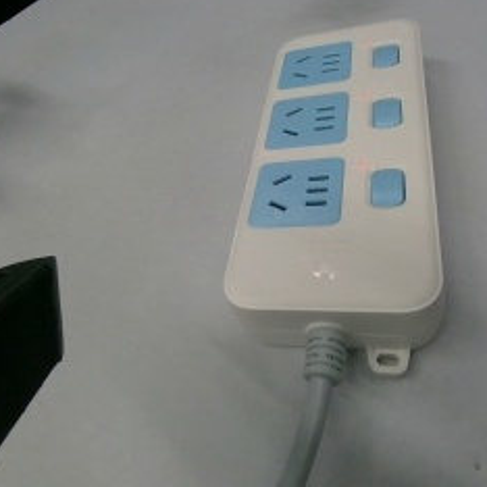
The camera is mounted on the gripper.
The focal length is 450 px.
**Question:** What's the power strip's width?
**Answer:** 6.9 cm.

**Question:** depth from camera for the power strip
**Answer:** 16.9 cm.

